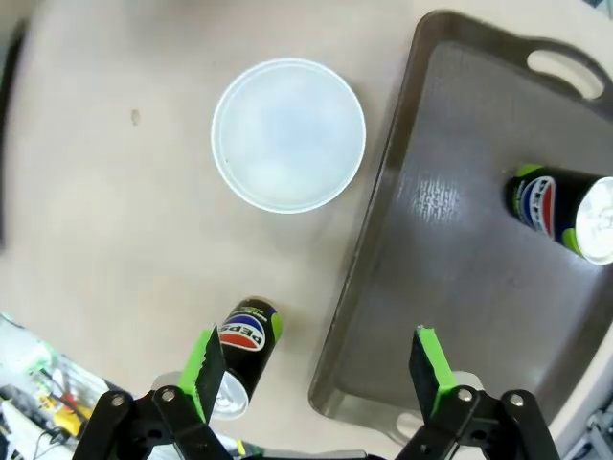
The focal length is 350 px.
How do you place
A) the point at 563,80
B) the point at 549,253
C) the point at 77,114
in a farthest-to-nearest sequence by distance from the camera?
the point at 77,114
the point at 549,253
the point at 563,80

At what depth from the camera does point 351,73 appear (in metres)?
0.261

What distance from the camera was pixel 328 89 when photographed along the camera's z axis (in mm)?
242

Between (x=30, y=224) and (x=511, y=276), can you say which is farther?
(x=30, y=224)

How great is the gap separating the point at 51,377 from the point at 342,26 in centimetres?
86.3

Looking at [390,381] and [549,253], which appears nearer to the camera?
[549,253]

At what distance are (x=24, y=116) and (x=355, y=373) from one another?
0.506 metres

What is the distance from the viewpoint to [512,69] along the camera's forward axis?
23.5 cm

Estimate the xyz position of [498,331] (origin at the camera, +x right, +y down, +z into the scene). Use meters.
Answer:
(0.183, 0.091, 0.297)

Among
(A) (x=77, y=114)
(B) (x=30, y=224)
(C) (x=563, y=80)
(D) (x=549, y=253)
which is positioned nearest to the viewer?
(C) (x=563, y=80)

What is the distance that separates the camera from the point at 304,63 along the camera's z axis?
223 mm

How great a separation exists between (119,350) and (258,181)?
29.5 cm

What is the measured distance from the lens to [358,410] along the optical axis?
0.329 meters

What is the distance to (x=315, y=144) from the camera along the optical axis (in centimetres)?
27.8

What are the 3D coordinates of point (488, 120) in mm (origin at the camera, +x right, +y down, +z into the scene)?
(146, -97, 252)

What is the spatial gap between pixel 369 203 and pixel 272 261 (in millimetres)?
101

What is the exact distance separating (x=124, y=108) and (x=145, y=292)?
0.195 m

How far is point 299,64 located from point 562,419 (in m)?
0.493

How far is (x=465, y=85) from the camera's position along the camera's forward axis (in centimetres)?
24.7

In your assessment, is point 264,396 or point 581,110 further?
point 264,396

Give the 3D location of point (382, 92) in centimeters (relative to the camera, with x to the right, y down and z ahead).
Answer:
(5.8, -11.8, 26.1)

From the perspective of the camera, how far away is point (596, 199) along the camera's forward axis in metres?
0.147

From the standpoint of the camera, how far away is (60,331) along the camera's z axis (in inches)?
15.56
